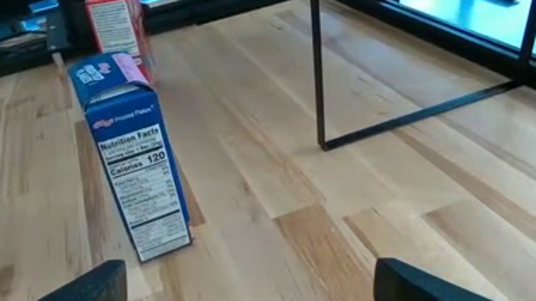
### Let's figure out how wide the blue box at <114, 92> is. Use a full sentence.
To grasp the blue box at <114, 92>, the gripper must open about 1.6 inches.

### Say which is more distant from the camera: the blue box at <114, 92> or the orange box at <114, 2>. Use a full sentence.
Of the blue box at <114, 92> and the orange box at <114, 2>, the more remote from the camera is the orange box.

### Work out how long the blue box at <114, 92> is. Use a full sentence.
In the real world, the longest dimension of the blue box at <114, 92> is about 5.3 inches.

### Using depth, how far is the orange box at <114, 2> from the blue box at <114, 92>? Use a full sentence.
The vector from the orange box at <114, 2> to the blue box at <114, 92> has a length of 9.0 inches.

